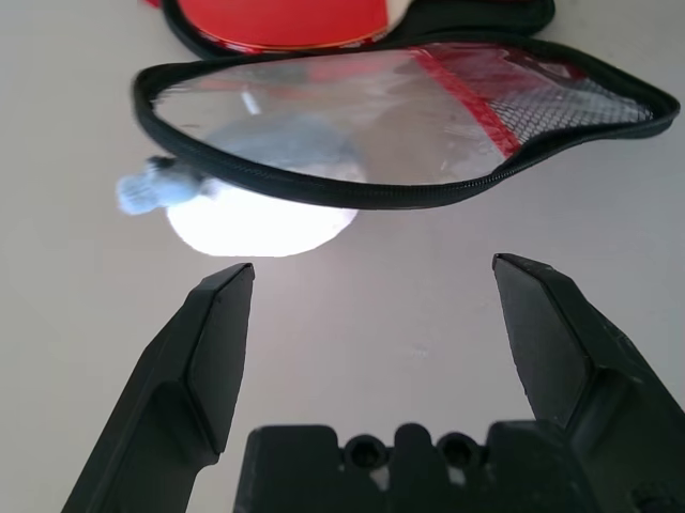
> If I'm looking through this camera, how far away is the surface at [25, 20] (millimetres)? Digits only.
293
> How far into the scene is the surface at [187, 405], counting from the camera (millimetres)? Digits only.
77
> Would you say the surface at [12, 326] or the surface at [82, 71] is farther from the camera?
surface at [82, 71]
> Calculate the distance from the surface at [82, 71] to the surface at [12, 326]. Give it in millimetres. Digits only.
172
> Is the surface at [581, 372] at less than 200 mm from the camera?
yes
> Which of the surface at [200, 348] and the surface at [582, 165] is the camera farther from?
surface at [582, 165]
